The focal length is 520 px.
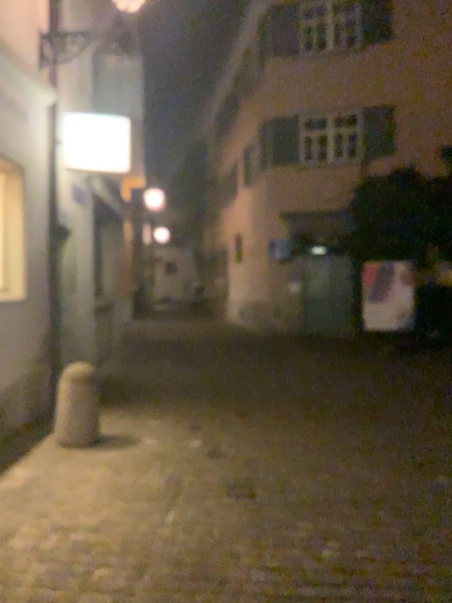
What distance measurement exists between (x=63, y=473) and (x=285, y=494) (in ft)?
5.33

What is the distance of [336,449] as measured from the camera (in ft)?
15.2

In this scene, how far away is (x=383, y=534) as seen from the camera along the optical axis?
312 centimetres

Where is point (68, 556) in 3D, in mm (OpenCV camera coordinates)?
(-831, 1383, 2740)

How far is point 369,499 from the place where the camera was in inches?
142

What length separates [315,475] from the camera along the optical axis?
400cm

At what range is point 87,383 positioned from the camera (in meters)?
4.57

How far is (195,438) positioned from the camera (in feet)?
15.8

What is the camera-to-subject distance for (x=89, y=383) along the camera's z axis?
458cm

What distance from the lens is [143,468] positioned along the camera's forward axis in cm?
398

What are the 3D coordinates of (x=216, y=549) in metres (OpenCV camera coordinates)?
(-0.05, 1.40, 2.85)

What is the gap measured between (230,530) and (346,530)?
0.71 m

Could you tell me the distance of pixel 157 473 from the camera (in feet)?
12.8

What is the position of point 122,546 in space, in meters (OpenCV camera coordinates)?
(-0.56, 1.38, 2.84)
